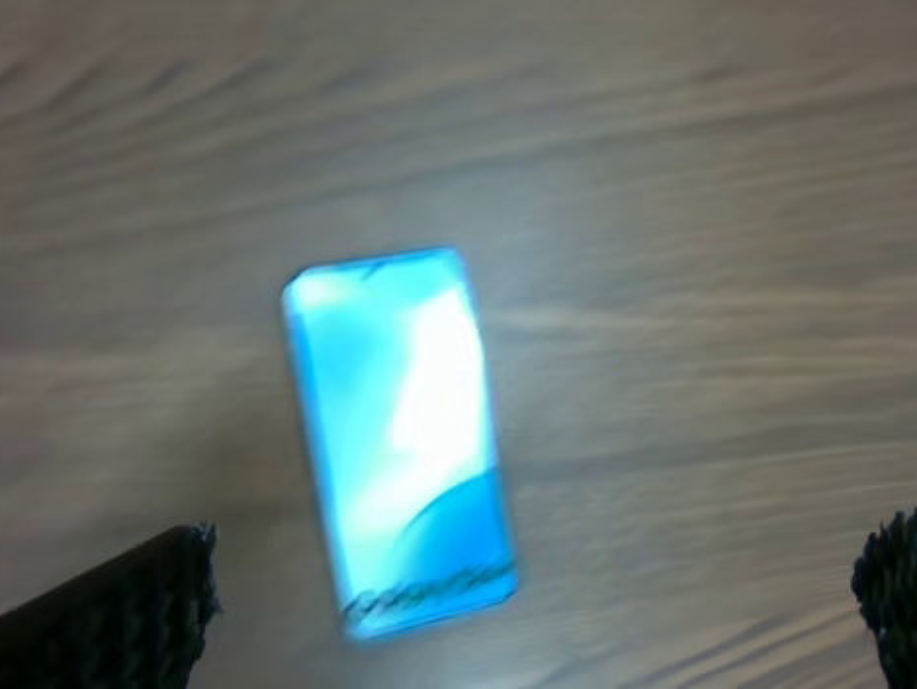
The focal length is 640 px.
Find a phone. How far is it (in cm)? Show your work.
Pixel: (376, 310)
Opposite edges: (370, 259), (435, 619)
Size in the image = √((435 - 370)² + (619 - 259)²) = 366 px
True size ≈ 15.9 cm
Depth = focal length × true size / size in the image = 640 × 15.9 / 366 = 27.8 cm
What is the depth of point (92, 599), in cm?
7.0
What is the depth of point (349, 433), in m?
0.274
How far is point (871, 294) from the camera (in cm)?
34.5
